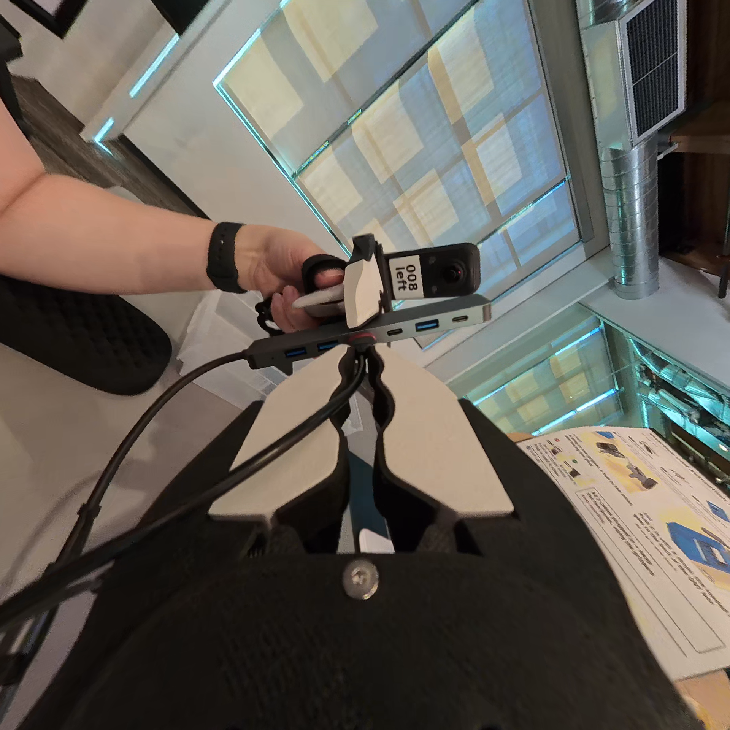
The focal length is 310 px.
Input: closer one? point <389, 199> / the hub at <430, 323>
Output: The hub at <430, 323>.
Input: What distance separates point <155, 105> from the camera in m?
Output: ~2.06 metres.
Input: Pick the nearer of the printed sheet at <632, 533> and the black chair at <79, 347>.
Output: The black chair.
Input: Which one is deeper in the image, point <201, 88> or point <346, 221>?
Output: Point <346, 221>.
